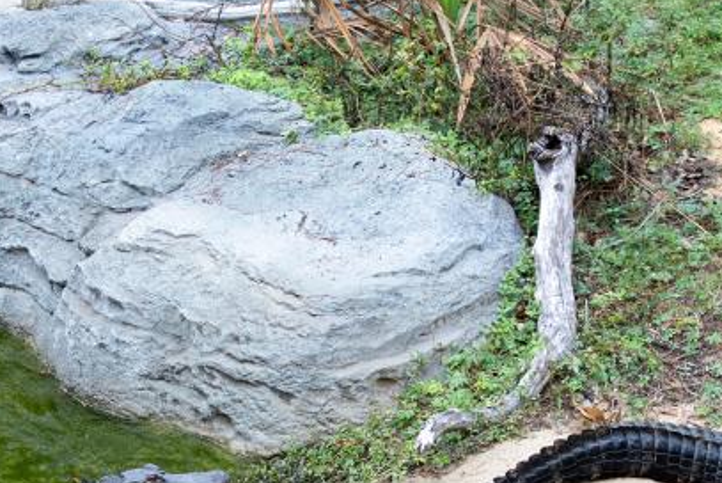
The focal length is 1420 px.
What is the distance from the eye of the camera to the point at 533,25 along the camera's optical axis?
8.29m

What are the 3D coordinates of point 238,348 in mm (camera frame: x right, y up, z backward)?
(-560, -493, -6524)

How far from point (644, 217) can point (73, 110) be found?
3.22 meters

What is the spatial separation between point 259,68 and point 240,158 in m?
1.09

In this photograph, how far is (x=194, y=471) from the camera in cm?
650

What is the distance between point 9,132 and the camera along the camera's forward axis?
8.15 meters

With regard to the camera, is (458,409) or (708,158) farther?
(708,158)

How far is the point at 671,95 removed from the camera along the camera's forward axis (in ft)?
26.3

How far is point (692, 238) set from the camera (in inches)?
275

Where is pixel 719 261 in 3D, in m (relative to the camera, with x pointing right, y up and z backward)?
(1.73, -0.10, -6.84)

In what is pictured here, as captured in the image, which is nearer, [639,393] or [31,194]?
[639,393]

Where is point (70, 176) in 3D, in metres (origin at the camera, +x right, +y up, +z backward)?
(-1.55, 0.34, -7.67)

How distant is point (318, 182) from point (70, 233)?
137 cm

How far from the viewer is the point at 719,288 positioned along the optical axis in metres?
6.71

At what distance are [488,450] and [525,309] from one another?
0.81 meters

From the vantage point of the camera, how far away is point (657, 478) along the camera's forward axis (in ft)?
18.6

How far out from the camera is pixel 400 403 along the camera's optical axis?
638 cm

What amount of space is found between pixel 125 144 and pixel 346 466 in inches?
94.6

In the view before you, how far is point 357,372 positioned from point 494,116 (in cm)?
177

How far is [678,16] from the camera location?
888 cm
